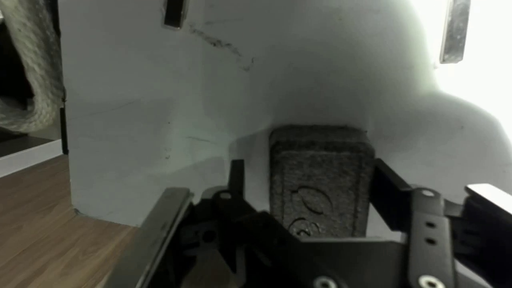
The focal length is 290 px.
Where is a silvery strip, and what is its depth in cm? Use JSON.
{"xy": [455, 33], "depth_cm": 14.1}
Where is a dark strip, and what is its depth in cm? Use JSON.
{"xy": [175, 14], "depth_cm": 15.8}
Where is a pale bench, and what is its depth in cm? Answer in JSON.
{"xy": [139, 79], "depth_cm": 17.1}
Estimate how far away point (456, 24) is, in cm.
13.9
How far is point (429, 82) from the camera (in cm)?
14.9
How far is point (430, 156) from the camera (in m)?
0.16
